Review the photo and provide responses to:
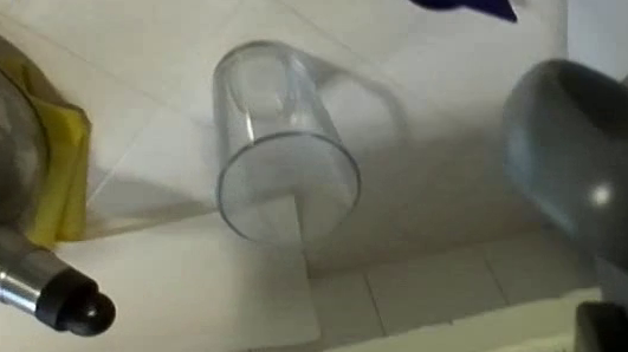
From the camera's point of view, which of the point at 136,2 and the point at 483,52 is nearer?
the point at 136,2

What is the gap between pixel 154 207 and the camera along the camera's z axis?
0.695m

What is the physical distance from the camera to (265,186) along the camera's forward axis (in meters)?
0.542

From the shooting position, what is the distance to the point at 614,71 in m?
0.588

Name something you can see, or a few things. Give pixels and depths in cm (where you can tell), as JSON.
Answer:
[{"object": "looped handle", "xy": [595, 187], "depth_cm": 13.4}, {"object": "tall clear glass tumbler", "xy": [284, 139]}]

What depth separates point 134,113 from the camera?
646 millimetres

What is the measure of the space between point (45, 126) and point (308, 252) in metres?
0.235

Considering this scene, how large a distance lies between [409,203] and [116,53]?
0.263 m

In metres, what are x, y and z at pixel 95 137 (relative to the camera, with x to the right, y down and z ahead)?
(-0.150, -0.025, 0.653)

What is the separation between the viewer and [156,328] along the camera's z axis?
0.754 metres

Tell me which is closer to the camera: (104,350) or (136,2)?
(136,2)

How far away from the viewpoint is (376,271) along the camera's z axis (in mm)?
777

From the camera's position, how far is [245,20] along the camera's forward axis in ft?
2.029

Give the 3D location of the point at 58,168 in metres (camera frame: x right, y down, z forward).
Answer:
(-0.170, -0.003, 0.635)

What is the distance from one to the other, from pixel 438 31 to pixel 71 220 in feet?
0.988

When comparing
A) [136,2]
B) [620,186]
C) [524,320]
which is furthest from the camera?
[136,2]

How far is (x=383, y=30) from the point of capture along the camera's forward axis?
64.0 cm

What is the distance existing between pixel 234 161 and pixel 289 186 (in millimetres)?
43
